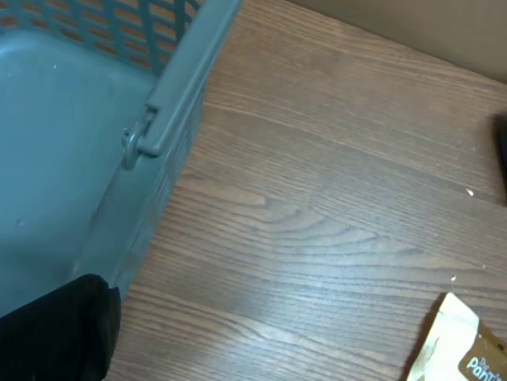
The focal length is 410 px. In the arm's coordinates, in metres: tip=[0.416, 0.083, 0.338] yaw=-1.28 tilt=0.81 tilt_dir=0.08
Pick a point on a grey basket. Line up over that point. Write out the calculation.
Grey basket: pixel (68, 19)
Going straight down, the gripper lands at: (235, 295)
Error right in the picture ≈ -0.183 m
Error up in the picture ≈ 0.255 m
Picture right, in the arm's axes = (cos(yaw), sin(yaw)) = (cos(-1.28), sin(-1.28)) = (0.287, -0.958)
Picture up, in the arm's axes = (-sin(yaw), cos(yaw)) = (0.958, 0.287)
Move = error right × picture right + error up × picture up = -0.183 × (0.287, -0.958) + 0.255 × (0.958, 0.287) = (0.192, 0.248) m
Target = tip + move = (0.416, 0.083) + (0.192, 0.248) = (0.608, 0.331) m
Length of the move = √(0.192² + 0.248²) = 0.314 m
Already lined up (within 0.02 m)? 0.314 ≥ 0.02, so no
